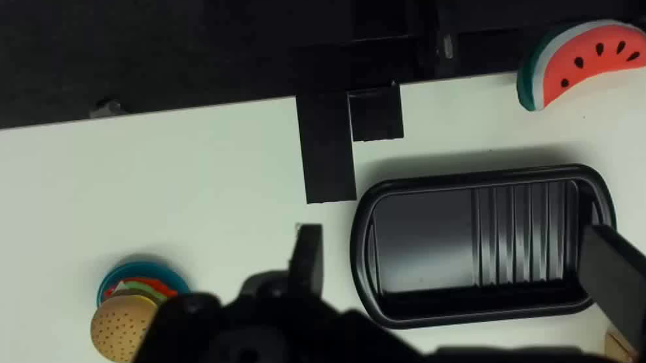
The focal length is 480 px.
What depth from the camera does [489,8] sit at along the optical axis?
414 millimetres

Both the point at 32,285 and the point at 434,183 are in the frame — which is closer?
the point at 434,183

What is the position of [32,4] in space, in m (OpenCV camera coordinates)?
(-0.693, -0.425, 1.205)

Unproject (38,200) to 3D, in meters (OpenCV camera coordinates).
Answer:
(-0.280, 0.018, 0.497)

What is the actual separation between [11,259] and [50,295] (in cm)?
5.2

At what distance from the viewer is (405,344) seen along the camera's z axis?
0.090 meters

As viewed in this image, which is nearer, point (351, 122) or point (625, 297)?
point (625, 297)

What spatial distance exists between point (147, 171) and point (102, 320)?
0.142 m

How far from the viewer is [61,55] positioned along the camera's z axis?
4.032ft

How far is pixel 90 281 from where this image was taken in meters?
0.513

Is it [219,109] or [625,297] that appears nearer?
[625,297]

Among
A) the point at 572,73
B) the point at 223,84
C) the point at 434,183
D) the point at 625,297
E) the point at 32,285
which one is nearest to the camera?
the point at 625,297

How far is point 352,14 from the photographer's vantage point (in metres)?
0.429

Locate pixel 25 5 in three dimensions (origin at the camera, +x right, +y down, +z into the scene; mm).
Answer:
(-711, -422, 1207)

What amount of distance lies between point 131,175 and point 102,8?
0.892 m

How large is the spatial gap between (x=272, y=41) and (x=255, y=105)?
63 millimetres

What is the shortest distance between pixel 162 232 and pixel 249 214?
9.1cm

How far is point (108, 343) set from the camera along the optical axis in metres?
0.454

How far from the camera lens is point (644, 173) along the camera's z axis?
1.504ft

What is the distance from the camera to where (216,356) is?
0.351ft

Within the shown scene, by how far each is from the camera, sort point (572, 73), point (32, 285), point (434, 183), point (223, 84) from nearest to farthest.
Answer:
point (572, 73)
point (434, 183)
point (32, 285)
point (223, 84)

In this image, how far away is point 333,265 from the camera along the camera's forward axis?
1.632ft

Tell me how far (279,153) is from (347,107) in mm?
81
